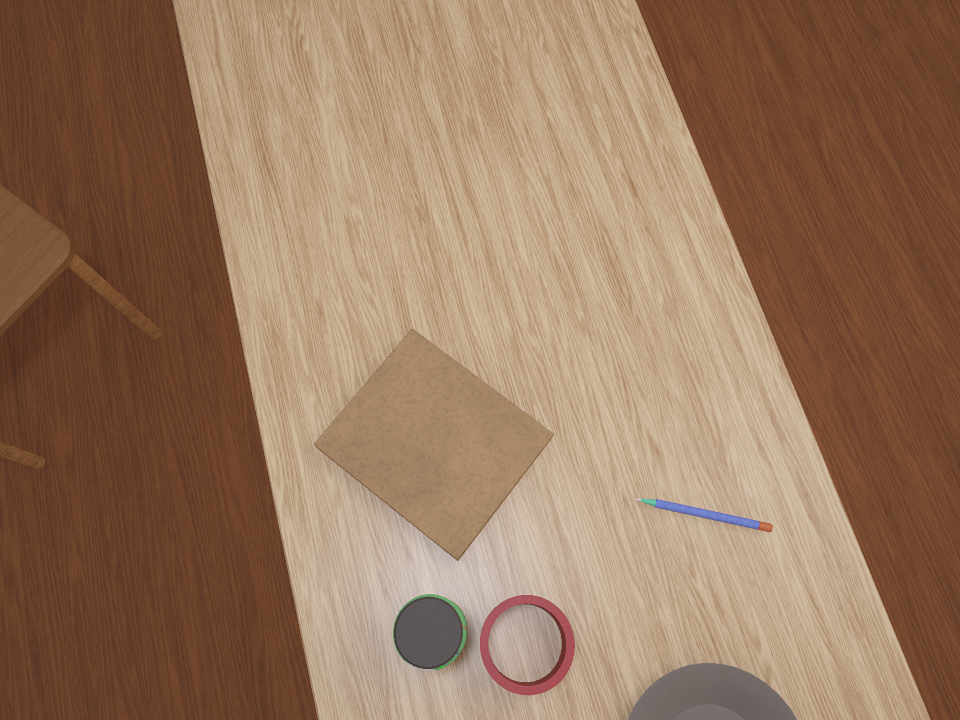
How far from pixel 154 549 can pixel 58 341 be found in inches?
21.80

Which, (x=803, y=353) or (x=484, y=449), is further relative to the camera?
(x=803, y=353)

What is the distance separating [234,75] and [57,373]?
1.143 meters

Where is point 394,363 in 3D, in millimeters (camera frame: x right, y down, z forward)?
(-95, 4, 908)

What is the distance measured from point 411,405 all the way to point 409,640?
0.266 m

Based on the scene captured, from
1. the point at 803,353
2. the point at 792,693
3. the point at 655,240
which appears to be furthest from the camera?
the point at 803,353

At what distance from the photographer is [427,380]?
90.2 centimetres

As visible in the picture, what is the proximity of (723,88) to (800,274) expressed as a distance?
54.2cm

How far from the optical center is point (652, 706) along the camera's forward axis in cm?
80.9

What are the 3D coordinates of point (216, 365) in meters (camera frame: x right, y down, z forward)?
(-0.612, 0.013, 1.896)

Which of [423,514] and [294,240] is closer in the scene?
[423,514]

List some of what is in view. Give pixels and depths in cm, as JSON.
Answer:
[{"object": "box", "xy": [434, 443], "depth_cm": 88.1}, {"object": "jar", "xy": [430, 632], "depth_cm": 71.6}]

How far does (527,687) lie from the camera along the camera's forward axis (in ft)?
2.569

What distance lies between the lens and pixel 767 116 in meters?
2.094

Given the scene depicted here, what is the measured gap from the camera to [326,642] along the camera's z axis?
0.841 meters

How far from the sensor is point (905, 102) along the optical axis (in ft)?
6.909

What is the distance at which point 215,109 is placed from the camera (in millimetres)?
1033

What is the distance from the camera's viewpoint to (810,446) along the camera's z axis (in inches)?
35.50
